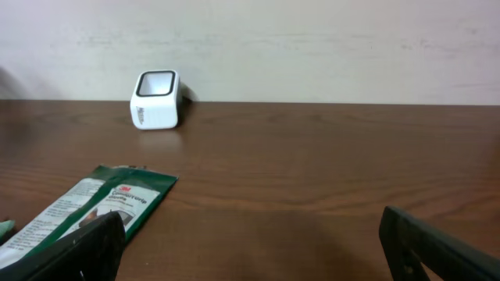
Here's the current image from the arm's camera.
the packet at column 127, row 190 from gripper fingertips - 28 cm
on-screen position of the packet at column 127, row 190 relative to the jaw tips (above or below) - above
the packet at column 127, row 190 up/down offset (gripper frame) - down 13 cm
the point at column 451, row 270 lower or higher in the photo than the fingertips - lower
